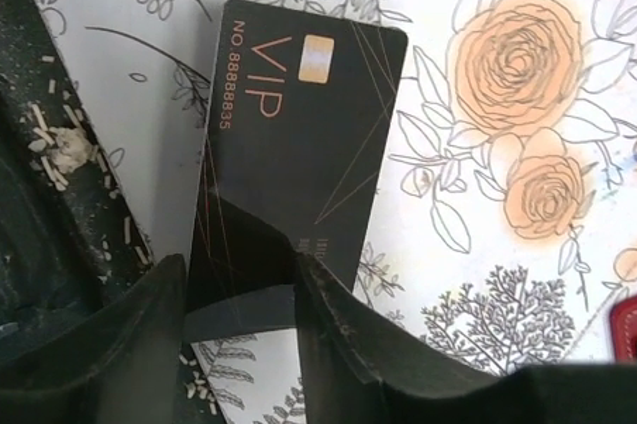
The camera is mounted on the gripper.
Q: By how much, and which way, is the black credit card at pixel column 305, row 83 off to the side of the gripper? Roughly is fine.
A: right: 16 mm
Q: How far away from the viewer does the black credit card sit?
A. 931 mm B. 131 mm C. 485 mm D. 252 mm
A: B
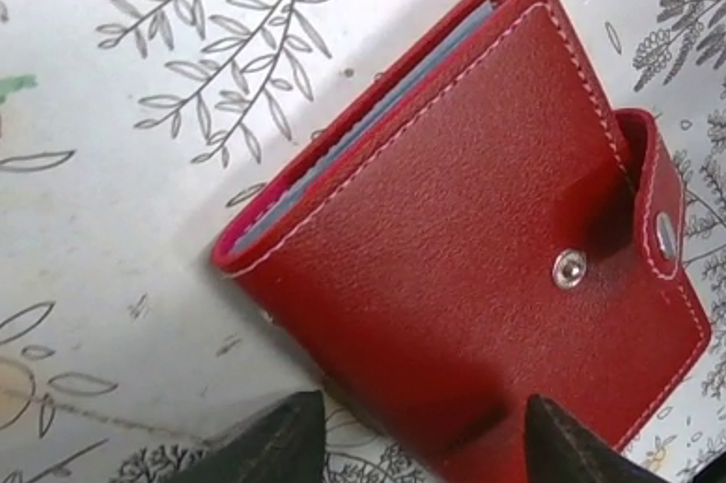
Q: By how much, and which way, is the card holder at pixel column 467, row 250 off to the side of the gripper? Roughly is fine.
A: right: 9 mm
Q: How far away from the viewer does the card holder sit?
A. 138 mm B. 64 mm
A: A
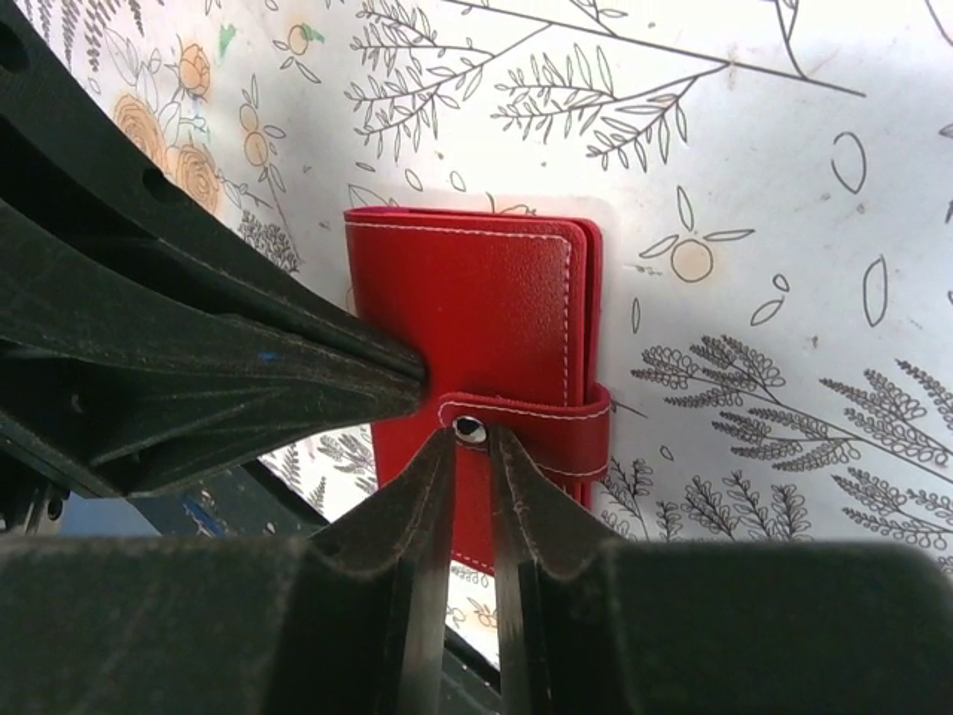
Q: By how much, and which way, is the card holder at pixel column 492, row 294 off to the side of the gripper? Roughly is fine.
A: right: 5 mm
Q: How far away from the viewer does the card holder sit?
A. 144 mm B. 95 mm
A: A
